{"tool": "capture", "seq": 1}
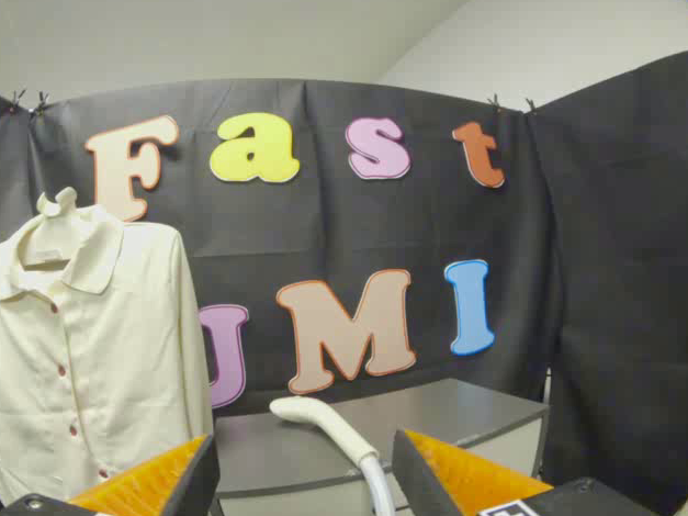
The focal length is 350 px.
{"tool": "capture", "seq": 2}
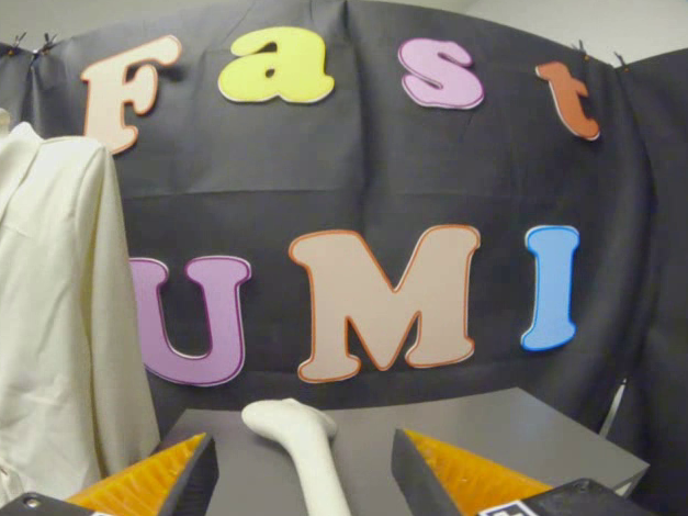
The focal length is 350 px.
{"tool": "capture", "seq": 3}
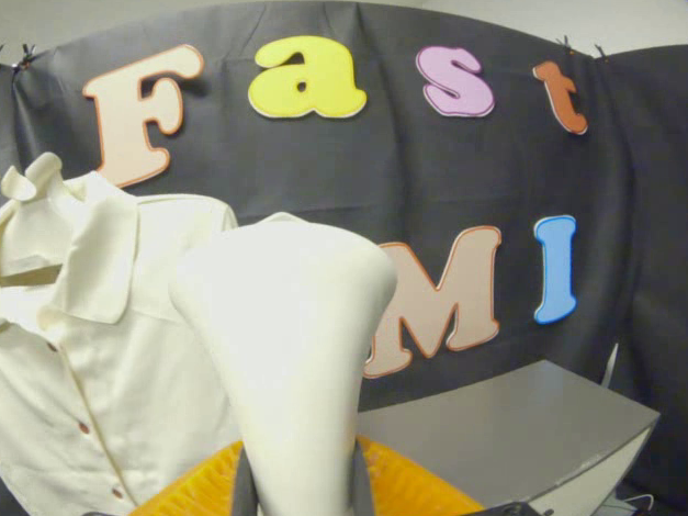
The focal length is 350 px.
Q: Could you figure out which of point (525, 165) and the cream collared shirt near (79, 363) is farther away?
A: point (525, 165)
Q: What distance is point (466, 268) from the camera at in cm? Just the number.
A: 74.3
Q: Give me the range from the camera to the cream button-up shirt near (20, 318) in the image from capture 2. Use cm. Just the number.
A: 21.1
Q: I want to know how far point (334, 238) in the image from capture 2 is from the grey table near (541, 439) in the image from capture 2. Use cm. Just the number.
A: 50.2
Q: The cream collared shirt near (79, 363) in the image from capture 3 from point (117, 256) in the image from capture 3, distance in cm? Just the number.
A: 12.3
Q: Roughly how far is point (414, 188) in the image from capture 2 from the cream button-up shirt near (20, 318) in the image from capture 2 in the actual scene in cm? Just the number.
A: 63.9
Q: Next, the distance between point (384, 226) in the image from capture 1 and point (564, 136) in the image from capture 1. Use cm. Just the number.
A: 77.2
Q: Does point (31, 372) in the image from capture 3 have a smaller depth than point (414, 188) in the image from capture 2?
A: yes
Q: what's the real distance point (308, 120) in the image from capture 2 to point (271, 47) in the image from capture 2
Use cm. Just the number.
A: 23.8
